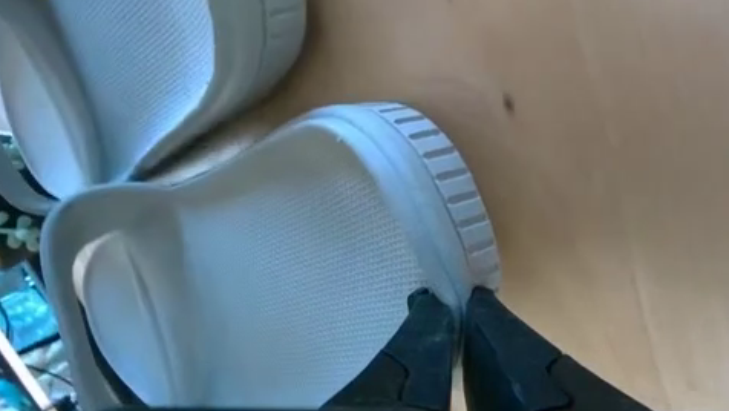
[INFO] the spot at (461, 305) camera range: 0.098 meters
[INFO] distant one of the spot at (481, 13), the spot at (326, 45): the spot at (326, 45)
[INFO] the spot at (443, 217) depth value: 0.107 meters
